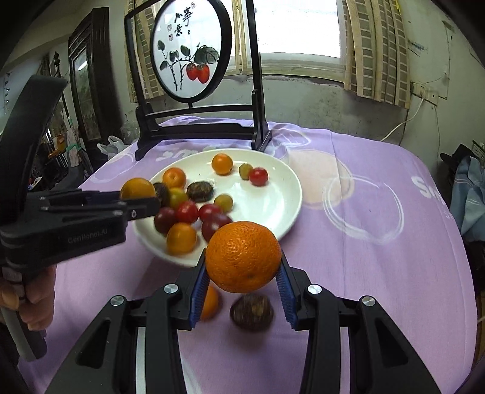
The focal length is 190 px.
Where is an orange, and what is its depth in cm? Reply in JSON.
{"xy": [243, 253], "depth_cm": 8.9}
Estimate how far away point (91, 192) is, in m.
0.137
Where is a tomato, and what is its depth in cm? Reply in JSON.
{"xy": [187, 212], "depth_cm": 22.4}
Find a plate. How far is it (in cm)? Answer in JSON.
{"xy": [273, 205], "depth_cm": 27.1}
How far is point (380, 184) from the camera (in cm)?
27.4
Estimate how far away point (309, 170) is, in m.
0.324
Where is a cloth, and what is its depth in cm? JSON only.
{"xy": [374, 229], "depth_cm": 21.5}
